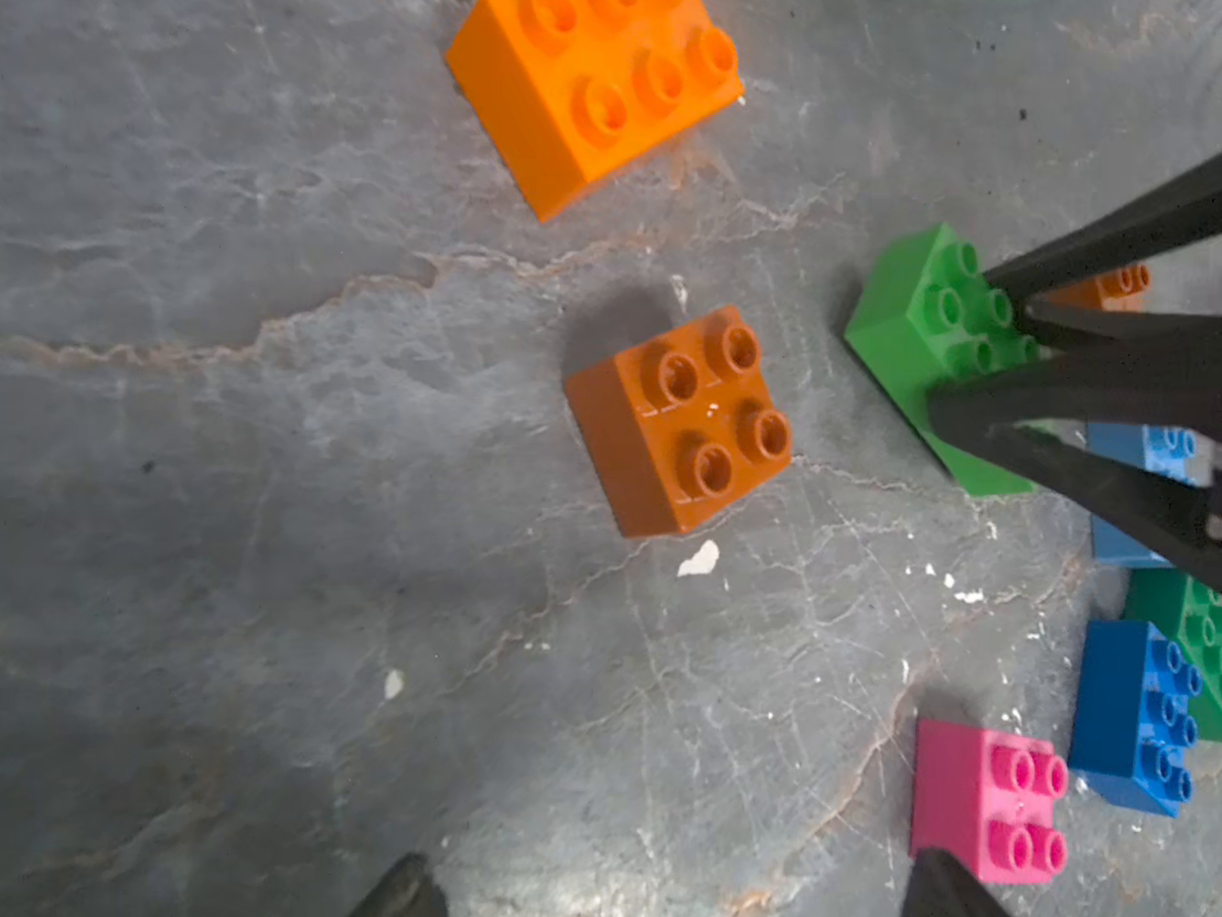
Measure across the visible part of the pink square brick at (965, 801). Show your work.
Actual size ≈ 3.6 cm
Opposite edges: (914, 799), (1054, 806)
Size in the image = √((1054 − 914)² + (806 − 799)²) = 140 px
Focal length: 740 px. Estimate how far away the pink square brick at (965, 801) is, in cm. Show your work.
Distance from the camera = focal length × actual size ÷ size in the image = 740 × 3.6 ÷ 140 = 19.0 cm
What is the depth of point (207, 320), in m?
0.106
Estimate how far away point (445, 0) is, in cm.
13.6
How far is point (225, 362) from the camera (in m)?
0.107
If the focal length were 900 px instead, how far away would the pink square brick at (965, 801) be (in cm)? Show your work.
Distance from the camera = focal length × actual size ÷ size in the image = 900 × 3.6 ÷ 140 = 23.1 cm
